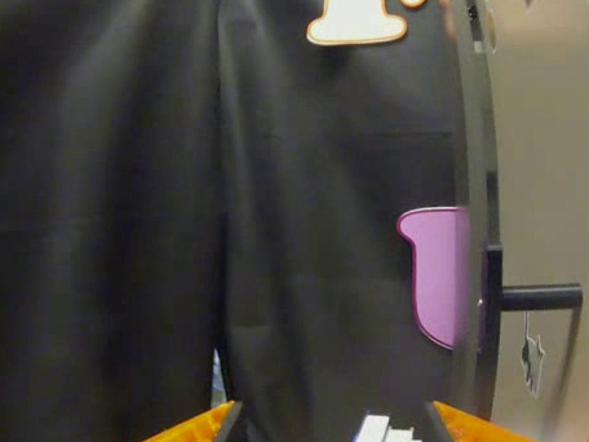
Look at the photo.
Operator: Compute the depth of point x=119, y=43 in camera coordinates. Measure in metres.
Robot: 0.504m
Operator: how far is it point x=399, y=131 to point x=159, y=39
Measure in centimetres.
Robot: 44.1cm
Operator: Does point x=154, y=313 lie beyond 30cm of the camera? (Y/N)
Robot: Y
